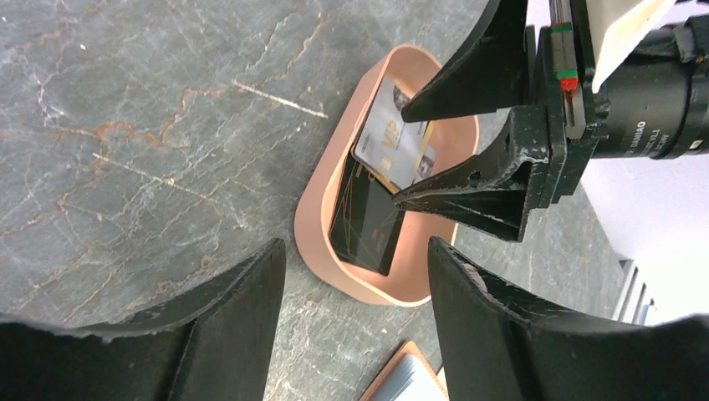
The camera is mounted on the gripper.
- Between pixel column 175, row 312 and pixel column 549, row 37, which is nearer the lens?
- Pixel column 175, row 312
- I'd like the distance from the camera to pixel column 649, row 143. Use cm.
- 15.4 centimeters
- Which is nearest the camera out of pixel column 136, row 215 and pixel column 618, row 105?
- Pixel column 618, row 105
- At what distance from the camera does pixel column 339, row 210 appear in cm?
- 24.3 centimeters
- What is the Euclidean distance between pixel column 549, row 37 and pixel column 649, row 143 in cm?
- 6.5 centimeters
